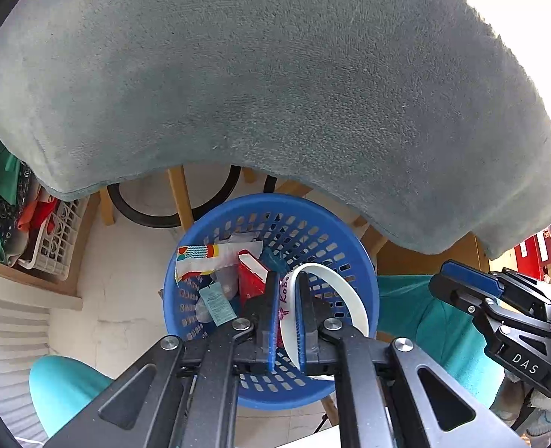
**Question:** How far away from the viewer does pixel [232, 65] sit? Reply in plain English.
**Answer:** Pixel [232, 65] sits about 96 mm away.

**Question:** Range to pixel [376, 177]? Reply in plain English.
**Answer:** 174 mm from the camera.

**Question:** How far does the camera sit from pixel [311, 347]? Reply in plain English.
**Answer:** Maybe 71 mm.

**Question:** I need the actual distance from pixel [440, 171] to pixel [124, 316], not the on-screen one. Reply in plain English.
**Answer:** 689 mm or so.

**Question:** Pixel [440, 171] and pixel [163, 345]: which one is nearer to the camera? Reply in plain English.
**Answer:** Pixel [163, 345], it seems.

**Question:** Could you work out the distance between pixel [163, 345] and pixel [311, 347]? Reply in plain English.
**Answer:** Looks like 50 mm.

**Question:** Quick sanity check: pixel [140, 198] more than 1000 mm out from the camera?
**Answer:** no

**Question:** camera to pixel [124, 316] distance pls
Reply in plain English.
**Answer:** That's 486 mm.

